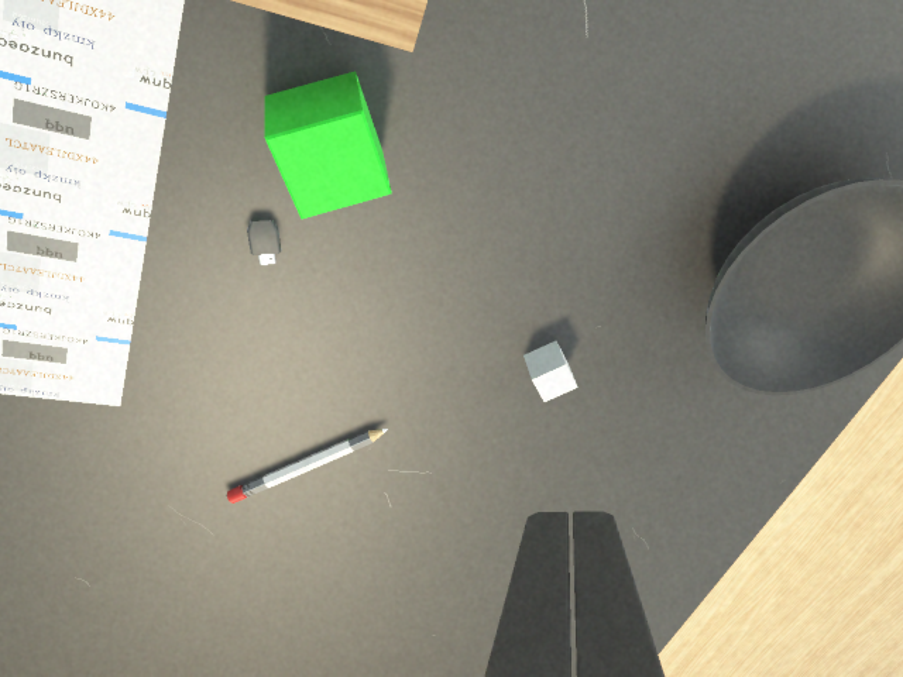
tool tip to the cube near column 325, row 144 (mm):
261
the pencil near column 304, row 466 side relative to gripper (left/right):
left
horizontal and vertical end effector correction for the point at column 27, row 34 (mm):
left 220; up 58
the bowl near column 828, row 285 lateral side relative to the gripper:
right
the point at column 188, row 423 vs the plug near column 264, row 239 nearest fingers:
plug near column 264, row 239
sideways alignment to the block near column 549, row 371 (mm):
left 6
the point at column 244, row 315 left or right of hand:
left
